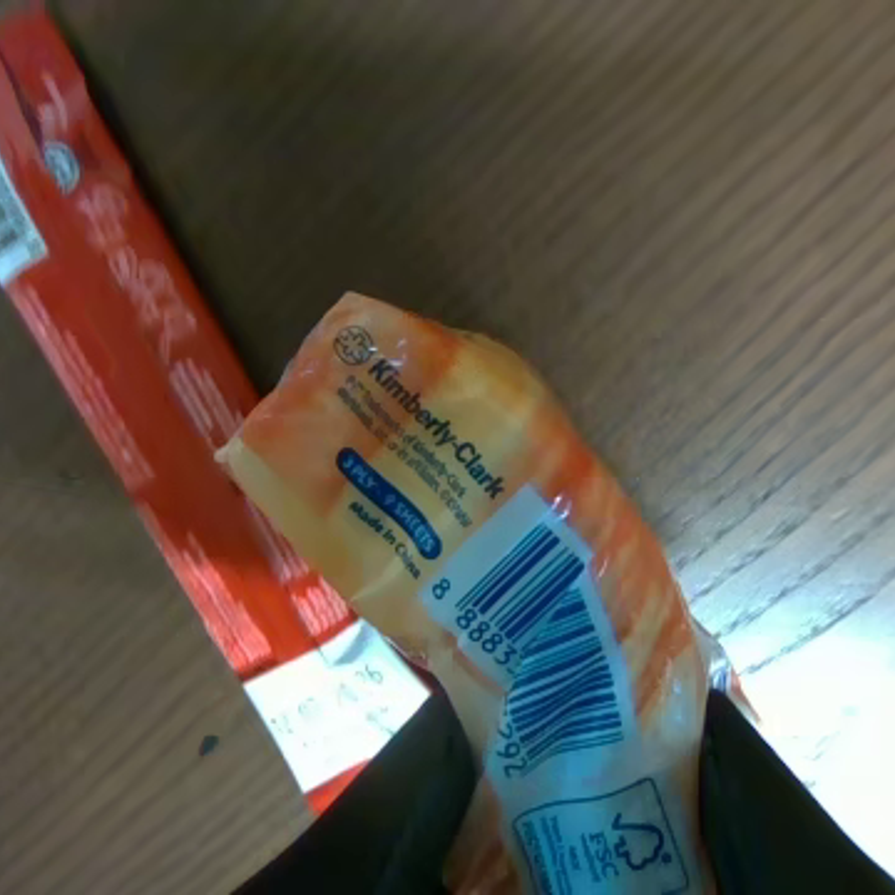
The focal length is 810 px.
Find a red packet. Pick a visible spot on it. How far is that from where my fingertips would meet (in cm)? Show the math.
Where the fingertips would meet: pixel (561, 733), depth ~ 9.5 cm
Red packet: pixel (18, 147), depth ~ 13.9 cm
Ahead = object depth - fingertip depth = 13.9 - 9.5 = 4.4 cm
Right of the fingertips ~ -9.5 cm
Down from the fingertips ~ -8.6 cm
Straight-line distance = sqrt(ahead**2 + right**2 + down**2) = sqrt(4.4**2 + (-9.5)**2 + (-8.6)**2) = 13.5 cm
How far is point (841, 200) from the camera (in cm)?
14.7
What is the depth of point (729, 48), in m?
0.144
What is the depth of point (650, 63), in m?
0.145
